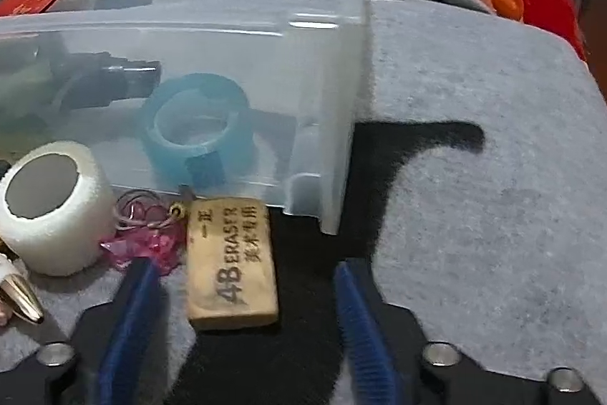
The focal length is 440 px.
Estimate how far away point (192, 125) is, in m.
0.12
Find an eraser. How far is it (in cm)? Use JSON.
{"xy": [232, 269], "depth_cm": 12.0}
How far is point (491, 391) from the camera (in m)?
0.06
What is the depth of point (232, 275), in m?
0.12
